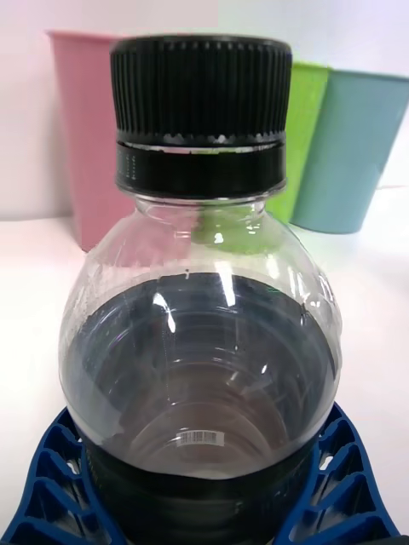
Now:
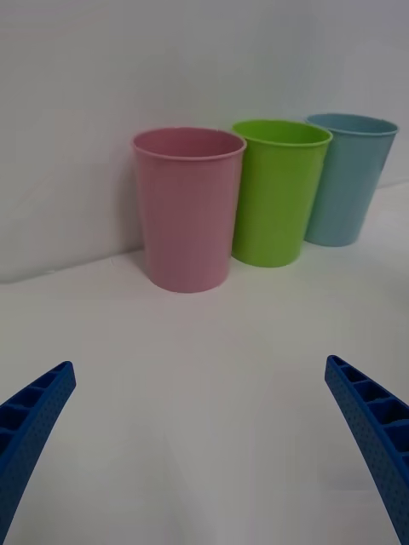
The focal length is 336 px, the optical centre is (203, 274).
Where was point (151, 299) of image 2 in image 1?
[69, 266]
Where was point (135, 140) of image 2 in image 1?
[57, 37]
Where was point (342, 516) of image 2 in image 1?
out of view
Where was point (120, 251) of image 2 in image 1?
[52, 213]
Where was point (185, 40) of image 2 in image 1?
out of view
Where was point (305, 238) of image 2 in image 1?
[292, 220]
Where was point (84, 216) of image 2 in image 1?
out of view
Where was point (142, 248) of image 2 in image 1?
hidden
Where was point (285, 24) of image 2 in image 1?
out of view
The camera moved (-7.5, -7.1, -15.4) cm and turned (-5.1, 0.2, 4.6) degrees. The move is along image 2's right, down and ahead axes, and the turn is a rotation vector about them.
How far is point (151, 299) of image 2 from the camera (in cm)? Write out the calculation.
Same point in image 1: (69, 266)
Lens distortion: small
With the camera's turn undone = (69, 266) rotated by (5.1, -0.2, -4.6) degrees = (66, 247)
Shift in x = 66 - 151 = -85 px
Pixels from centre = 66 - 203 = -137 px
Depth = (focal length * move right - pixels from centre * move ahead) / shift = (336 * (-7.5) - (-137) * (-15.4)) / (-85) = (-2520 - 2109.8) / (-85) = -4629.8 / (-85) = 54.5 cm
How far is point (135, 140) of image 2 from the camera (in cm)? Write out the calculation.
Same point in image 1: (57, 37)
Lens distortion: small
With the camera's turn undone = (57, 37) rotated by (5.1, -0.2, -4.6) degrees = (24, 3)
Shift in y = 3 - 140 = -137 px
Pixels from centre = 3 - 274 = -271 px
Depth = (focal length * move down - pixels from centre * move ahead) / shift = (336 * (-7.1) - (-271) * (-15.4)) / (-137) = (-2385.6 - 4173.4) / (-137) = -6559 / (-137) = 47.9 cm
